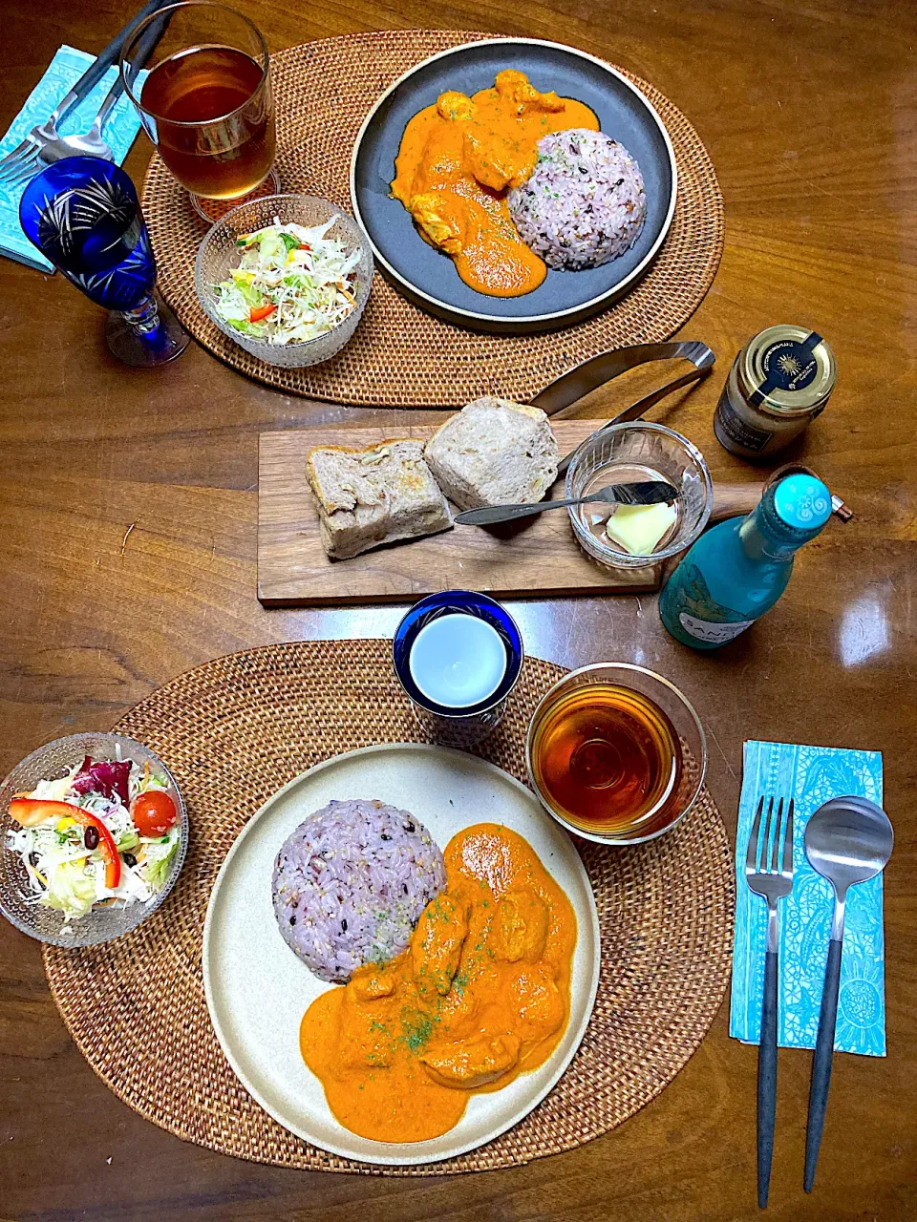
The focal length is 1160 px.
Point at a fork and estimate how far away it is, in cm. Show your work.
Pixel: (771, 889)
Endpoints: (763, 1208), (771, 801)
Apparent size = √((771 - 763)² + (1208 - 801)²) = 407 px
Real size ≈ 21.8 cm
Depth = focal length × real size / apparent size = 1160 × 21.8 / 407 = 62.1 cm
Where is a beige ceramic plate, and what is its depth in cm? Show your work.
Pixel: (287, 985)
Endpoints: (273, 1113), (475, 758)
Apparent size = √((475 - 273)² + (1113 - 758)²) = 408 px
Real size ≈ 21.8 cm
Depth = focal length × real size / apparent size = 1160 × 21.8 / 408 = 62.0 cm
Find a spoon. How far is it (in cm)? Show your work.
Pixel: (843, 867)
Endpoints: (807, 1190), (855, 797)
Apparent size = √((855 - 807)² + (1190 - 797)²) = 396 px
Real size ≈ 21.1 cm
Depth = focal length × real size / apparent size = 1160 × 21.1 / 396 = 61.8 cm
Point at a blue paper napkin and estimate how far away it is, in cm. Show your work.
Pixel: (810, 908)
Endpoints: (802, 747), (815, 1045)
Apparent size = √((815 - 802)² + (1045 - 747)²) = 298 px
Real size ≈ 15.9 cm
Depth = focal length × real size / apparent size = 1160 × 15.9 / 298 = 61.9 cm
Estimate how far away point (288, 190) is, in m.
0.72
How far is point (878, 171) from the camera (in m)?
0.73
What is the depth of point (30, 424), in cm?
69.0
